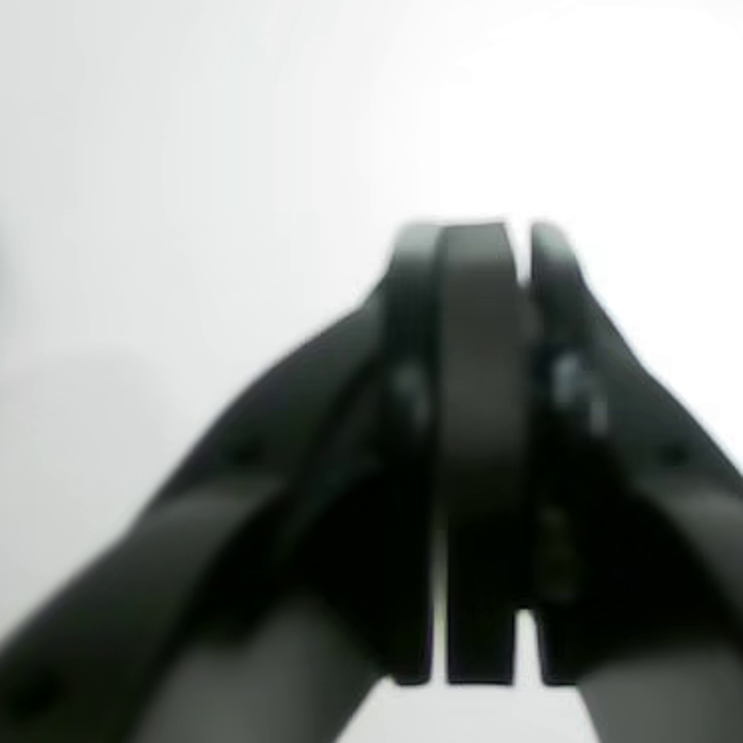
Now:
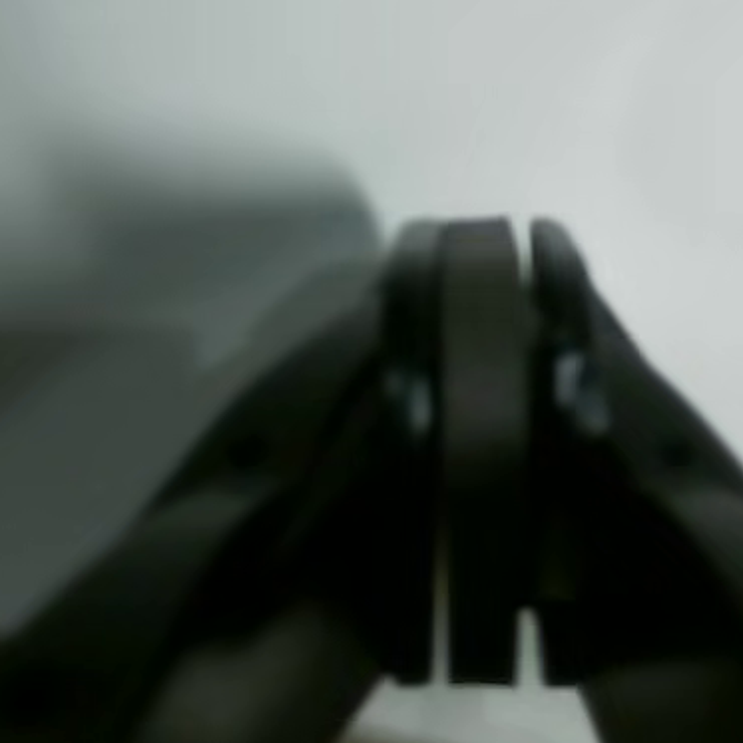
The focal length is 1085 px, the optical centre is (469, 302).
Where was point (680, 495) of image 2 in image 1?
on the gripper
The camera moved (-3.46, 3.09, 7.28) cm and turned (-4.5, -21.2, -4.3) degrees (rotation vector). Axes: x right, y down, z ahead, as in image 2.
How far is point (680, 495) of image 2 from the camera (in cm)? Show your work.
Match in image 1: it moves with the camera, so can't triangulate
Depth by eye: about 7.9 cm
